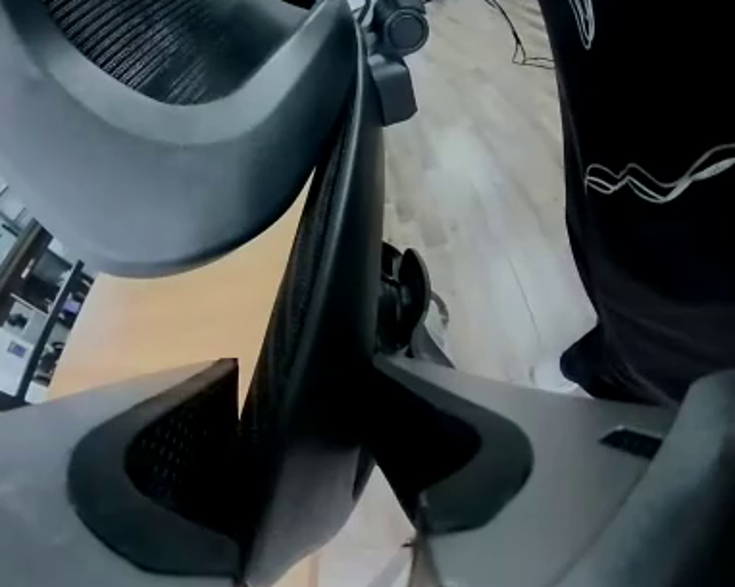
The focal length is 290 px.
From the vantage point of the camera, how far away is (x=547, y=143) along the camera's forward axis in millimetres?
1284

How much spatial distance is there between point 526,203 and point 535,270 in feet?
1.066

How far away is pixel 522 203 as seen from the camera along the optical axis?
122.4 centimetres

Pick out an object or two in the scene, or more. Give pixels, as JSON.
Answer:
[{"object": "mesh headrest", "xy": [135, 37]}, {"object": "backrest", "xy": [318, 303]}]

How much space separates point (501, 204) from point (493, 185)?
12.3 centimetres

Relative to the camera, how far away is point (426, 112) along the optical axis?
172.3 cm

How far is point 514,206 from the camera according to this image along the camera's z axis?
123.1 centimetres

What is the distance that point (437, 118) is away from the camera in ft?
5.444

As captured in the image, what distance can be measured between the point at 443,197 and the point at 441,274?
41.7 cm

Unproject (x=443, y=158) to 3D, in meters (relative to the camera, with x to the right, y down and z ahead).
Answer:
(0.443, -0.710, 1.497)

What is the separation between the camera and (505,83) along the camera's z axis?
156.3cm

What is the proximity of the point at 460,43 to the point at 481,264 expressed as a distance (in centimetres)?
218.8

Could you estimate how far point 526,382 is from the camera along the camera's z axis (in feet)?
3.164

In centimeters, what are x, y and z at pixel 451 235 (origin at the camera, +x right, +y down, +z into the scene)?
(37.6, -24.4, 129.8)

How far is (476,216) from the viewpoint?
1.288 meters
